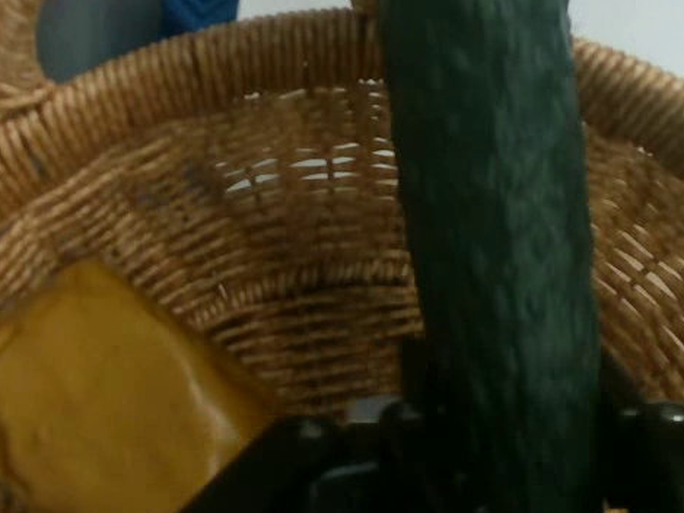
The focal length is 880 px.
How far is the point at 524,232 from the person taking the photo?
0.133 meters

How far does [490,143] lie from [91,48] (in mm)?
442

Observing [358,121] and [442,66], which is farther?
[358,121]

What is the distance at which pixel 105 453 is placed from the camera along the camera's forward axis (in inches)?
7.85

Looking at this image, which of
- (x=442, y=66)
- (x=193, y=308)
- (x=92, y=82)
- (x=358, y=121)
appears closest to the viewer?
(x=442, y=66)

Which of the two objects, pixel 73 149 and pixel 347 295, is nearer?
pixel 73 149

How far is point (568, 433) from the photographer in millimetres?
139

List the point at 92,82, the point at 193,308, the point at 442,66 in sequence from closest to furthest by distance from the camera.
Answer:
1. the point at 442,66
2. the point at 92,82
3. the point at 193,308

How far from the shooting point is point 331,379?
0.836 feet

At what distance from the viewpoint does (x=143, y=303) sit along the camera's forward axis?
0.217 meters

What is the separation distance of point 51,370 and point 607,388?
0.127 metres

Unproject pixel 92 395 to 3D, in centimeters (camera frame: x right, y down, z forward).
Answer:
(-5.7, 3.2, 20.5)

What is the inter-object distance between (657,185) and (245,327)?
0.397 ft

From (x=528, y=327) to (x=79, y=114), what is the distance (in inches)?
5.09

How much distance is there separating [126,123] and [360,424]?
11.7cm

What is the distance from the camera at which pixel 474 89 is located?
5.16 inches

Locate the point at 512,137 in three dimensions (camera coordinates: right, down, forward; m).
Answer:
(0.026, -0.018, 0.131)

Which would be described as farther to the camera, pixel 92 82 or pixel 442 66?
pixel 92 82

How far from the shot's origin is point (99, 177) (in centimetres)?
23.1

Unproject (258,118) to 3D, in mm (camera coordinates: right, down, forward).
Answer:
(-22, -36, 231)

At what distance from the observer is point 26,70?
20.2 centimetres

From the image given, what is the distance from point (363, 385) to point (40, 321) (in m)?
0.090

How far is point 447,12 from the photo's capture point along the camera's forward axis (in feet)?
0.429
